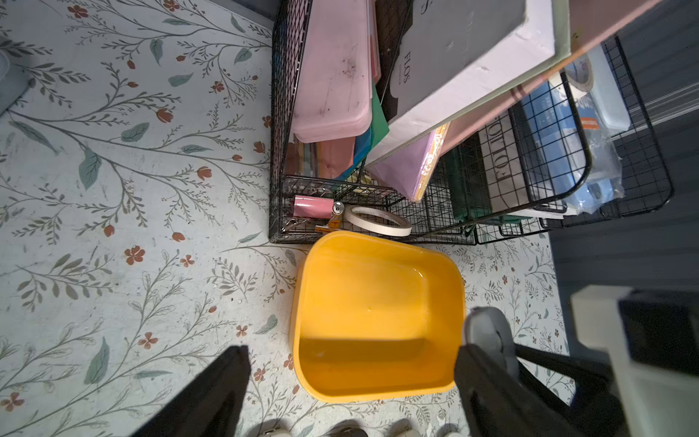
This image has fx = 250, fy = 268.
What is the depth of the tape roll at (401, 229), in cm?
31.2
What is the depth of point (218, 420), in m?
0.079
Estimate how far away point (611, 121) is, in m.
0.277
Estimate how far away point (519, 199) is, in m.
0.225
